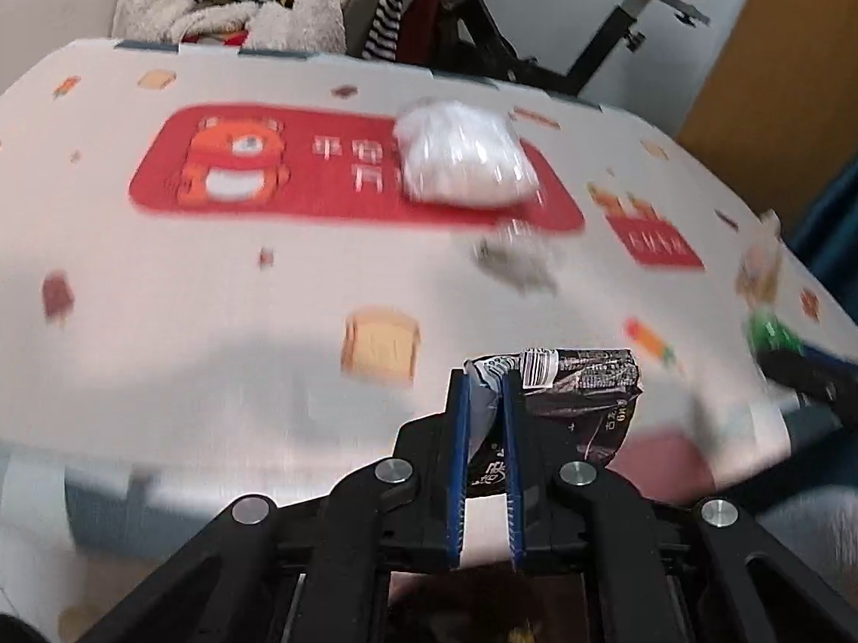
The way the dark snack wrapper seen at (x=579, y=399) must go, vertically in the frame, to land at the exercise bike seen at (x=600, y=47) is up.
With the white plastic bag seen at (x=463, y=157) as the reference, the exercise bike seen at (x=600, y=47) lies to the right in the picture.
the white plastic bag seen at (x=463, y=157) is the destination; in depth from the camera, the exercise bike seen at (x=600, y=47) goes closer
Measured along the camera's axes, the move that sends the white plastic bag seen at (x=463, y=157) to where the dark snack wrapper seen at (x=579, y=399) is comes to 0.044 m right, 0.118 m down and 0.195 m back.
